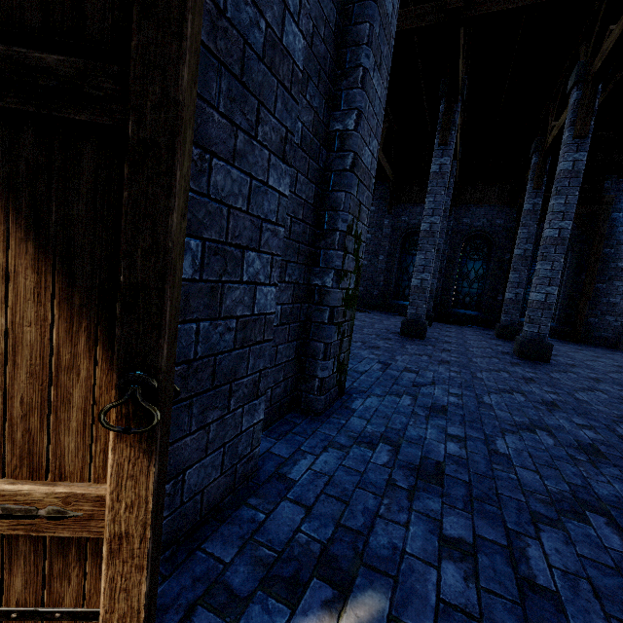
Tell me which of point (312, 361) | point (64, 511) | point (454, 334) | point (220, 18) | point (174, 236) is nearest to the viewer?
point (174, 236)

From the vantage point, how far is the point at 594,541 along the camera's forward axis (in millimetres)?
1971

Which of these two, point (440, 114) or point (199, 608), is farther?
point (440, 114)

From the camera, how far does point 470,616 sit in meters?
1.41

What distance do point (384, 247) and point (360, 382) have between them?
539 inches

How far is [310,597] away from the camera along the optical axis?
1410mm

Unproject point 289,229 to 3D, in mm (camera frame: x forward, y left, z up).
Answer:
(2639, 186, 697)

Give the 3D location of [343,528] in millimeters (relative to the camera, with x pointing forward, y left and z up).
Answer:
(1827, -186, -1270)

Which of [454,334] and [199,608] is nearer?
[199,608]

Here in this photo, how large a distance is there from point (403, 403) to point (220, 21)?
12.6 feet

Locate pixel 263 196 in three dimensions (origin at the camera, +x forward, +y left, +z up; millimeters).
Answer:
(1749, 271, 648)

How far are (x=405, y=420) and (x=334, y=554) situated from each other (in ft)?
6.60

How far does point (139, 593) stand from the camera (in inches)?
37.5

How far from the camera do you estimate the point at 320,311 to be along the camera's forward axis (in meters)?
3.15

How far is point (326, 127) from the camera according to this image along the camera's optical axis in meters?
2.96

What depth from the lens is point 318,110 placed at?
277cm

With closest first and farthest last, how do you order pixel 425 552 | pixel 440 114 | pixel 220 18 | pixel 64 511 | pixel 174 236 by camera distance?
pixel 174 236 < pixel 64 511 < pixel 220 18 < pixel 425 552 < pixel 440 114

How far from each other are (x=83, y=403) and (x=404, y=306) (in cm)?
1659

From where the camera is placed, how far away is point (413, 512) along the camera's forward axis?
2.03m

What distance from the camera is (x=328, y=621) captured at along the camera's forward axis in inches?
51.9

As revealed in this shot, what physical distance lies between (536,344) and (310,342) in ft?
24.7

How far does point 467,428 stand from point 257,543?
2.66 metres

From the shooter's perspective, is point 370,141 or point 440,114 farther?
point 440,114
